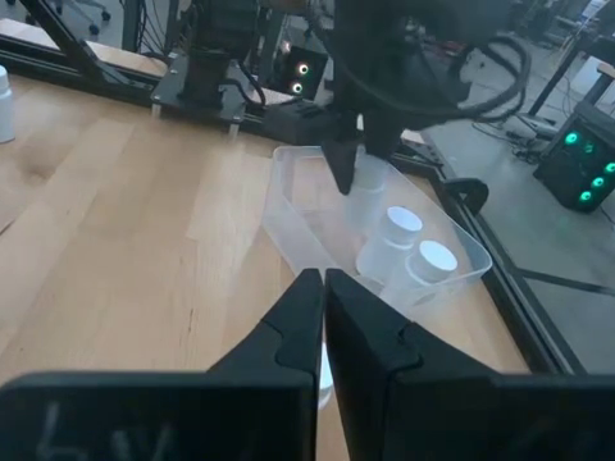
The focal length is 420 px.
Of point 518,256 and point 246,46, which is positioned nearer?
point 246,46

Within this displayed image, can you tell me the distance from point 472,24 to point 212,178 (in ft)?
0.980

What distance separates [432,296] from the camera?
364mm

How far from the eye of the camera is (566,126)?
3.165m

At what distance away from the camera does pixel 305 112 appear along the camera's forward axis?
327 mm

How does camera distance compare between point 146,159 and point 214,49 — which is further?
point 214,49

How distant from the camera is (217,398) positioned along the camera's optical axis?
0.110 ft

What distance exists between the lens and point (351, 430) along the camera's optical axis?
82 mm

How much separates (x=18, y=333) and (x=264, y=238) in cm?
22.3

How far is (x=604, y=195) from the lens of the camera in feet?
9.760

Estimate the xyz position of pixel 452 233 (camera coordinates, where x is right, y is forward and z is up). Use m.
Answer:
(0.138, 0.407, -0.003)

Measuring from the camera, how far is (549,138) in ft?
12.197

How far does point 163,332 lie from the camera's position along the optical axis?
0.982 ft

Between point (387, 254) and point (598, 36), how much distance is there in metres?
3.929

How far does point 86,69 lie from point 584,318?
2.284m

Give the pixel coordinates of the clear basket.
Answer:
(301, 237)

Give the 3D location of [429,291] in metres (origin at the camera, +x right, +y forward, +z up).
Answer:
(0.101, 0.354, -0.051)

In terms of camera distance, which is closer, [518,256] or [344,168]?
[344,168]
